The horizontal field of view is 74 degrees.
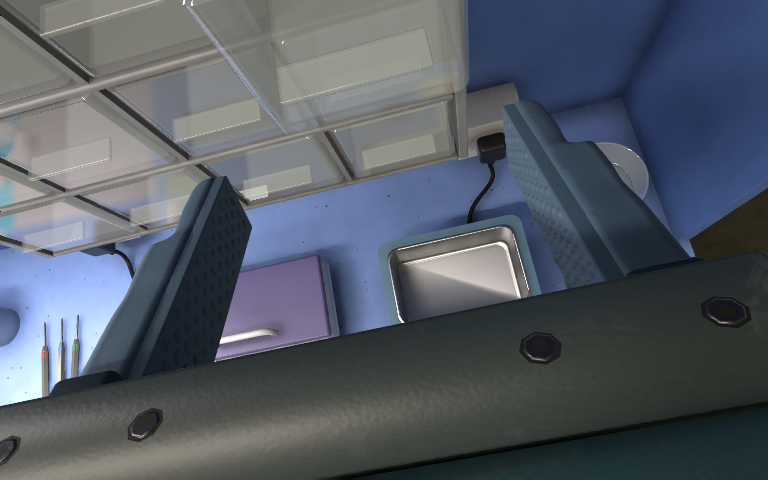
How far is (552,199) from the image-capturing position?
0.105 metres

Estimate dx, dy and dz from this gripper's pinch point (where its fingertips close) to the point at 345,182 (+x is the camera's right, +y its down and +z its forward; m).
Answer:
(-0.029, -0.029, 0.288)

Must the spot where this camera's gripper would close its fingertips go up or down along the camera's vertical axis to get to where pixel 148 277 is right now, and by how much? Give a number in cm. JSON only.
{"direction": "down", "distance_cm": 2.9}

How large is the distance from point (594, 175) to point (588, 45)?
1.840 ft

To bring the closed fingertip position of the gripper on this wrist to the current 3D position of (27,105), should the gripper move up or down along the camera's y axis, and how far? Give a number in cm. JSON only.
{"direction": "up", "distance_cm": 5.1}

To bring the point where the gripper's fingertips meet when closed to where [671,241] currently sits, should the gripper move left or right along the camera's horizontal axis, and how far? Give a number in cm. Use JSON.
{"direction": "right", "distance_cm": 5.3}

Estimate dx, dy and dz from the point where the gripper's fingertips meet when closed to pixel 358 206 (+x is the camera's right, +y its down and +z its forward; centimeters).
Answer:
(-3.3, -2.8, 58.9)

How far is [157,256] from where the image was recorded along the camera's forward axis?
0.121 metres

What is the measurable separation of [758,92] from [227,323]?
0.620m

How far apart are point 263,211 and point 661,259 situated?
2.366 feet

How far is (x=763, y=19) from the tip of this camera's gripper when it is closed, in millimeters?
431

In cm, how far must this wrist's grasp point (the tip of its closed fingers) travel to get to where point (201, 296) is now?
6.1

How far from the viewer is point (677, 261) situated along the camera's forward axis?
0.259 ft

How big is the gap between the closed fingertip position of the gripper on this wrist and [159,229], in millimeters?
367

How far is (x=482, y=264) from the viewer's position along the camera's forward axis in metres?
0.627

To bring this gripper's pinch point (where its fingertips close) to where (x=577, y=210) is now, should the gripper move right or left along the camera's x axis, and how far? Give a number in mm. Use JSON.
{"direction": "right", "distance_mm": 42}

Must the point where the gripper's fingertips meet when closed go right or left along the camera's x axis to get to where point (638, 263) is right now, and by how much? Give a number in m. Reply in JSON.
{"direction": "right", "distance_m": 0.046}

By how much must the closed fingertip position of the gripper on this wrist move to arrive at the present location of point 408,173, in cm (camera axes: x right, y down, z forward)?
(4.0, -7.6, 59.0)

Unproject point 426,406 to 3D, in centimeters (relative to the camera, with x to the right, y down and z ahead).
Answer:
(0.5, 1.9, 5.7)

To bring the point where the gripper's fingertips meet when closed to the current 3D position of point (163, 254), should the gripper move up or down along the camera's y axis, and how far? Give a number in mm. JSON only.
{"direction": "down", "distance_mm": 24}
